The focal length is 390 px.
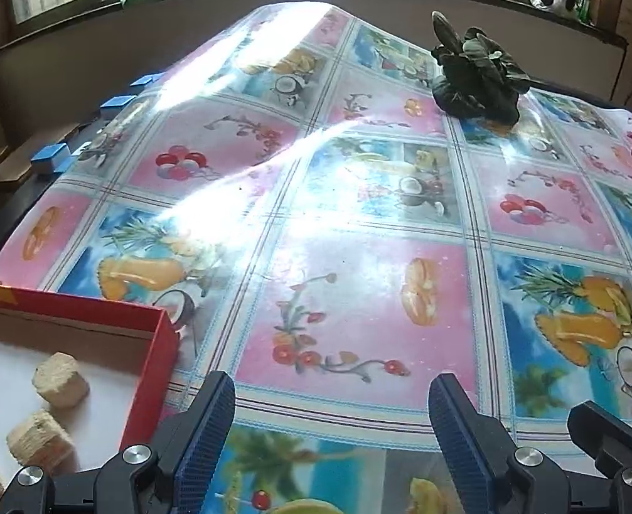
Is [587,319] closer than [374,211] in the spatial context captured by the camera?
Yes

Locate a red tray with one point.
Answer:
(163, 346)

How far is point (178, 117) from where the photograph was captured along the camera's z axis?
0.345 metres

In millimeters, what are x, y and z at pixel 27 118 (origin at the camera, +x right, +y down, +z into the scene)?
(-1369, -690, 1377)

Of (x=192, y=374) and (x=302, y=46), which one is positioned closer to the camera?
(x=192, y=374)

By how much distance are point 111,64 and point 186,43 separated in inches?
13.57

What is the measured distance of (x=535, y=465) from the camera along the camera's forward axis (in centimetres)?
6.5

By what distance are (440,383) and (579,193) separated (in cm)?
32.0

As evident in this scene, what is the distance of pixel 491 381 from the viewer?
0.604 feet

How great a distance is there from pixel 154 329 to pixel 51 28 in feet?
5.633

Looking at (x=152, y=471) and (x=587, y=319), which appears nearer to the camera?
(x=152, y=471)

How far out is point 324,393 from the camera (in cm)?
18.4

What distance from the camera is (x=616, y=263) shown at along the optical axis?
247 millimetres

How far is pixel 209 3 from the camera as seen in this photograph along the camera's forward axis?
1.095 metres

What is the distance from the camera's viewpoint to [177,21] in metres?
1.139

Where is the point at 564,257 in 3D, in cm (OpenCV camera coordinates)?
(18.9, -0.3, 25.1)

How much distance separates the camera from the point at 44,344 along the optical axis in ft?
0.628

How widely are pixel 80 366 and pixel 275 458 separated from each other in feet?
0.400

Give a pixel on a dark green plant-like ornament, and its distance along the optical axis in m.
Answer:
[476,79], 0.409 m
